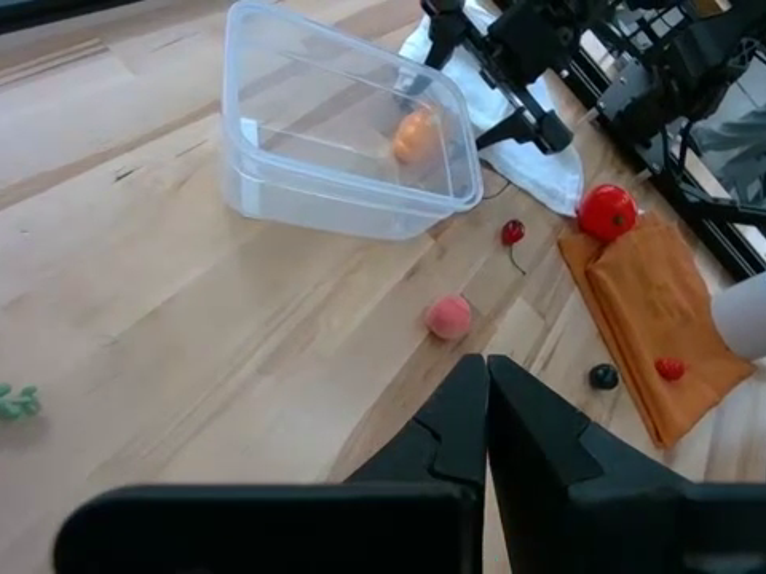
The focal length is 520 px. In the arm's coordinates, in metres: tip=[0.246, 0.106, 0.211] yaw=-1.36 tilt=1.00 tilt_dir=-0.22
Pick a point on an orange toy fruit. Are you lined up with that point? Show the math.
Orange toy fruit: at (417, 136)
Where the gripper would land if it went straight down: (236, 505)
Offset right in the image ≈ 0.075 m
Offset up in the image ≈ 0.278 m
Image right, in the arm's axes = (cos(yaw), sin(yaw)) = (cos(-1.36), sin(-1.36)) = (0.209, -0.978)
Image up, in the arm's axes = (-sin(yaw), cos(yaw)) = (0.978, 0.209)
Move = offset right × image right + offset up × image up = 0.075 × (0.209, -0.978) + 0.278 × (0.978, 0.209) = (0.288, -0.015) m
New position = tip + move = (0.246, 0.106) + (0.288, -0.015) = (0.534, 0.091) m
Length of the move = √(0.288² + (-0.015)²) = 0.288 m
Lined up (within 0.02 m)? 0.288 ≥ 0.02, so no
